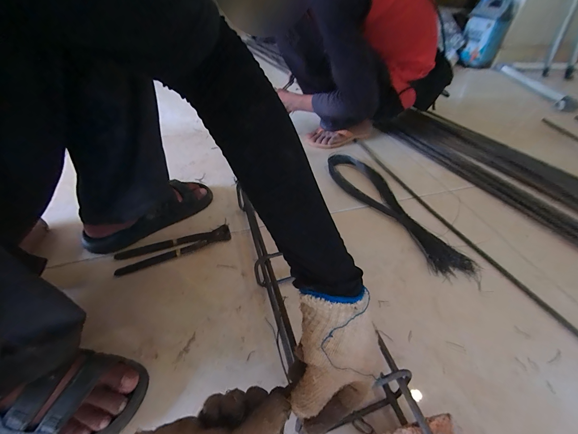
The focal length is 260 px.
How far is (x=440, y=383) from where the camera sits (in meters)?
0.370

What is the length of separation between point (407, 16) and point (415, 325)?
65.0 centimetres

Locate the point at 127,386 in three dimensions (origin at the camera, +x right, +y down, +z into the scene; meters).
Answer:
(-0.211, 0.221, 0.345)

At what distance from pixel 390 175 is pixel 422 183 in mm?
97

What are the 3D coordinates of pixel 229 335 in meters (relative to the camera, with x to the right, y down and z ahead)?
(-0.096, 0.189, 0.421)

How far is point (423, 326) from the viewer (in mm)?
430

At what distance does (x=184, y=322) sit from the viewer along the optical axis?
436 mm

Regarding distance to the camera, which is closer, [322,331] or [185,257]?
[322,331]

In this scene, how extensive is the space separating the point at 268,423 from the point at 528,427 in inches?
14.01

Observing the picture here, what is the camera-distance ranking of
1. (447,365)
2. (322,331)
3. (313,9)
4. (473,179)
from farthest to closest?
(473,179) → (313,9) → (447,365) → (322,331)

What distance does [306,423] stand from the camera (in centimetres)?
24.8

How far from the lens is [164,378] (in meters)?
0.374

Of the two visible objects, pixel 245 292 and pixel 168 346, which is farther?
pixel 245 292

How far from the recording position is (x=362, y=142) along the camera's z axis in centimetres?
87.7

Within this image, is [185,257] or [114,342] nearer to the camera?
[114,342]

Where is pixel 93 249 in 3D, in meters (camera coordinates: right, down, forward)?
(-0.387, 0.065, 0.524)

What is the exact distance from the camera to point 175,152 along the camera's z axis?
0.816 metres

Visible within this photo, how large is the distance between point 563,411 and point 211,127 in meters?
0.578

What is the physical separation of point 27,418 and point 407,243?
62.0 centimetres

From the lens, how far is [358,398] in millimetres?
254

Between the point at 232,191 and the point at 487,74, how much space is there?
5.695 feet

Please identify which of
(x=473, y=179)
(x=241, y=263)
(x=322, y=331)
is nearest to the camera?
(x=322, y=331)

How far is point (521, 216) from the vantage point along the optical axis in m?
0.614
